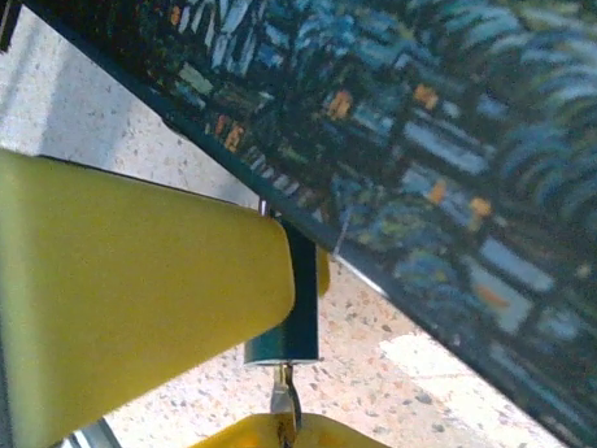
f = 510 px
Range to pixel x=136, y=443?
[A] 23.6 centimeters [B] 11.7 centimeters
A
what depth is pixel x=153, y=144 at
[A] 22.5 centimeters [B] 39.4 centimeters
A
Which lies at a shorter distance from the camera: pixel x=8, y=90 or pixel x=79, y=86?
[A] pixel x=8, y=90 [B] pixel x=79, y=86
B
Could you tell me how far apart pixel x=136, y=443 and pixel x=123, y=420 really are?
1.5 centimeters.
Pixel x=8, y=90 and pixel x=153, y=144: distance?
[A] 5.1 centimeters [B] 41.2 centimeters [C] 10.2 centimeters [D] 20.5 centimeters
D
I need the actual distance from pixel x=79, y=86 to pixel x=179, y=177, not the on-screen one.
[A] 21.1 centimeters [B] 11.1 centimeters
B
